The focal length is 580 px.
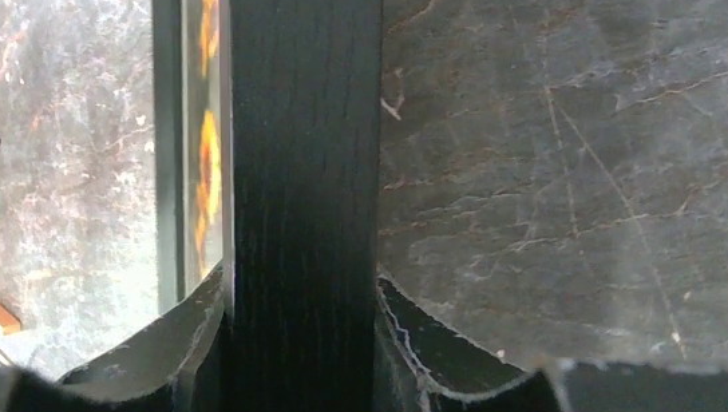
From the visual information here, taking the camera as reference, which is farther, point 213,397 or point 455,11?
point 455,11

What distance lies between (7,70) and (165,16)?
1.183 ft

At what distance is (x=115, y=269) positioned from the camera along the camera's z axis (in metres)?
0.509

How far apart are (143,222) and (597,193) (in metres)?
0.359

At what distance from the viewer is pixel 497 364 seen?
80 millimetres

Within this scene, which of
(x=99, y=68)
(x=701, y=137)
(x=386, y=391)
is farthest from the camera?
(x=99, y=68)

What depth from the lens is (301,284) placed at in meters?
0.095

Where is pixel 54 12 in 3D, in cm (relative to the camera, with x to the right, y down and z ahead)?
(-30.4, -19.0, 53.5)

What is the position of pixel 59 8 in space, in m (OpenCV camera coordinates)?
(-0.293, -0.190, 0.525)

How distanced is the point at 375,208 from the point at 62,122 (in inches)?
21.76

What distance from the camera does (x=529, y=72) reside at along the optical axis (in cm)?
24.6

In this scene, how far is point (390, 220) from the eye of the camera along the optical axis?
11.85 inches

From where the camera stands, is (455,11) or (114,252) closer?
(455,11)

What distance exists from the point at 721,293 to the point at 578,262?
0.159ft

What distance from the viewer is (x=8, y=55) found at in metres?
0.628

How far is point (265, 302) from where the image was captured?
94 mm

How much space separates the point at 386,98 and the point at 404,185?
0.045 metres

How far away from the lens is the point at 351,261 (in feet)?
0.318

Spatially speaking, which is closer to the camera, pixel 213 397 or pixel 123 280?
pixel 213 397

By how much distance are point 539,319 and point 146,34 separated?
352 millimetres

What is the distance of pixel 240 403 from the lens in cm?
9.6

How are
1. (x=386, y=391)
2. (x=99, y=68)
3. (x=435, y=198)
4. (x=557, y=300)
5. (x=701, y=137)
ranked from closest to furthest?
(x=386, y=391)
(x=701, y=137)
(x=557, y=300)
(x=435, y=198)
(x=99, y=68)

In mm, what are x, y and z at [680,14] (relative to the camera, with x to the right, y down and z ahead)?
(109, -67, 211)
